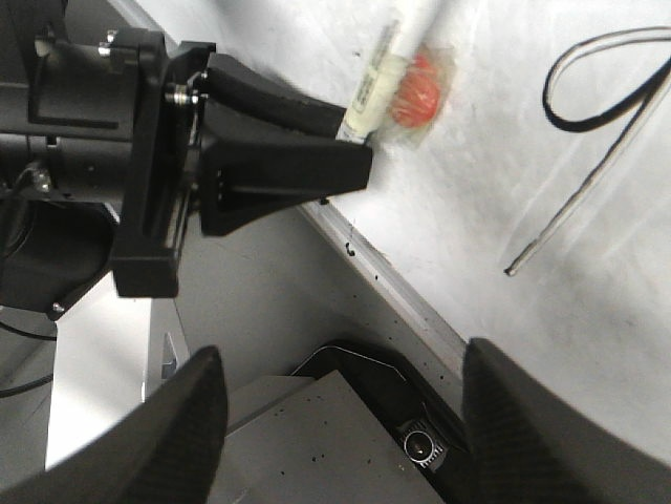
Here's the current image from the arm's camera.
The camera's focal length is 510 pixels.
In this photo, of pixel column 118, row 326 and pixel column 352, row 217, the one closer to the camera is pixel column 352, row 217.
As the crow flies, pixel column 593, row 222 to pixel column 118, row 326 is 15.8 inches.
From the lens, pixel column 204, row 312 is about 47.6 inches away.
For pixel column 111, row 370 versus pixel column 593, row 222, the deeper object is pixel column 111, row 370.
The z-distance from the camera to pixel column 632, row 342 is 7.5 inches.
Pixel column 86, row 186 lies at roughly 7.7 inches from the camera.
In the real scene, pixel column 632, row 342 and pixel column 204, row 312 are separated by 43.8 inches, point to point.
